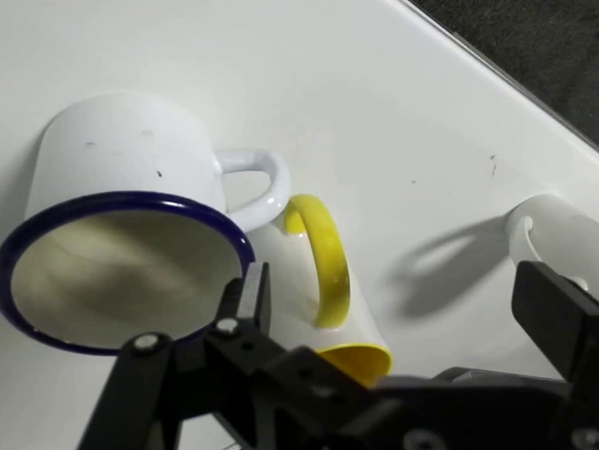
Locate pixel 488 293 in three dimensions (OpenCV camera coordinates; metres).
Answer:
(0.181, 0.065, 0.428)

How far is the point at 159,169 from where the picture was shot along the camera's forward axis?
160 millimetres

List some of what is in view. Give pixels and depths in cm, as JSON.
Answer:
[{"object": "yellow-handled cup", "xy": [293, 293], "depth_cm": 23.1}, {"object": "plain white cup", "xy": [597, 251], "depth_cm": 28.8}, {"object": "white enamel mug", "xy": [129, 152], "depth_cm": 16.3}]

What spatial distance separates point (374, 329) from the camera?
0.775ft

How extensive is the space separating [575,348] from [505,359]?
505mm

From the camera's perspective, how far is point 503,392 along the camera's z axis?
0.291ft

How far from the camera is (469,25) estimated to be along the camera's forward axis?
1.23 meters

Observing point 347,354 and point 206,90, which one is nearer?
point 206,90

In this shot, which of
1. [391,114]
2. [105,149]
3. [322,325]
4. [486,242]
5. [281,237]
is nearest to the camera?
[105,149]

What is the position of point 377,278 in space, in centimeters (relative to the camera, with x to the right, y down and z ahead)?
(6.2, 4.2, 35.6)

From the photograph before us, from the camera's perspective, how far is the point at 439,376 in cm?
54.1

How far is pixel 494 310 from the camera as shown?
17.99 inches

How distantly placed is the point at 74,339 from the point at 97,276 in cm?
3.8

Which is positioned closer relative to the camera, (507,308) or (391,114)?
(391,114)

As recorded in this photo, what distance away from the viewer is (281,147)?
9.45 inches

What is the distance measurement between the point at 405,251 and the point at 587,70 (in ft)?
4.94

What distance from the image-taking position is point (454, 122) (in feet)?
0.86

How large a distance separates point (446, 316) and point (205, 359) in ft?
1.22
